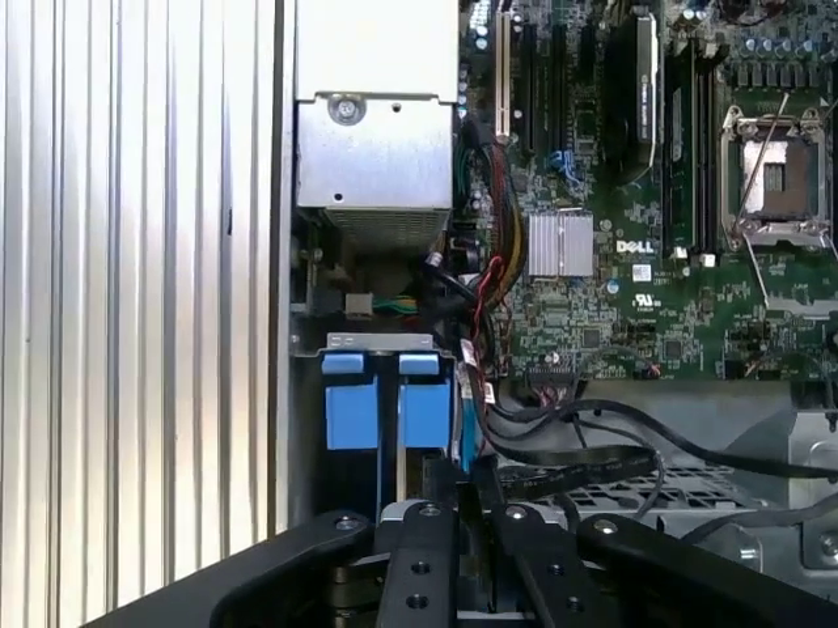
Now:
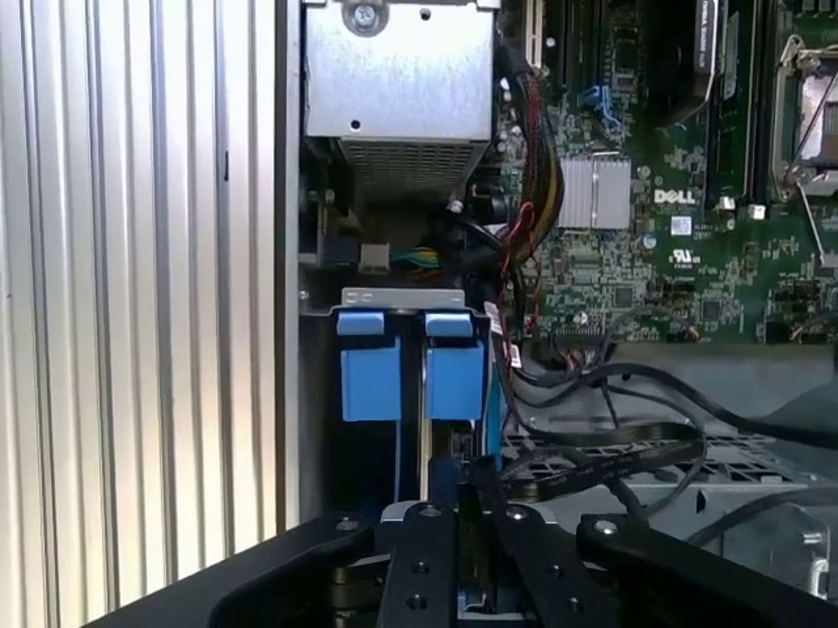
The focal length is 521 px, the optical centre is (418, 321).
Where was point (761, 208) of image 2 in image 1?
[711, 257]
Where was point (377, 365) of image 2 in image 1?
[358, 400]
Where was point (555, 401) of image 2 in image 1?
[530, 434]
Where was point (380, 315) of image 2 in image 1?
[360, 357]
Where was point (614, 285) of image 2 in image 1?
[582, 327]
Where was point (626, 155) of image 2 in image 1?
[589, 210]
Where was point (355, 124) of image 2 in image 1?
[338, 197]
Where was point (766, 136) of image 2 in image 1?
[713, 193]
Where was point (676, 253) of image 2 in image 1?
[638, 297]
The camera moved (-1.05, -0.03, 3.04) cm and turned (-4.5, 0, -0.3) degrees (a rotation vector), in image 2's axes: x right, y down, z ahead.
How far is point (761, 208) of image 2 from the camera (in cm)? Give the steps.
In image 1: (711, 257)
Lens distortion: small
Without the rotation = (711, 257) rotated by (4.5, 0, 0.3) degrees = (715, 217)
Disparity in x = 715 - 761 = -46 px
Pixels from centre = 715 - 418 = 297 px
Depth = (focal length × move right - pixels from centre × move ahead) / disparity = (521 × (-1.05) - 297 × 3.04) / (-46) = (-547.05 - 902.88) / (-46) = -1449.93 / (-46) = 31.5 cm
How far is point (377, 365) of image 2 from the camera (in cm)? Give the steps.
In image 1: (358, 400)
Lens distortion: small
Without the rotation = (358, 400) rotated by (4.5, 0, 0.3) degrees = (358, 358)
Disparity in x = 358 - 377 = -19 px
Pixels from centre = 358 - 418 = -60 px
Depth = (focal length × move right - pixels from centre × move ahead) / disparity = (521 × (-1.05) - (-60) × 3.04) / (-19) = (-547.05 - (-182.4)) / (-19) = -364.65 / (-19) = 19.2 cm
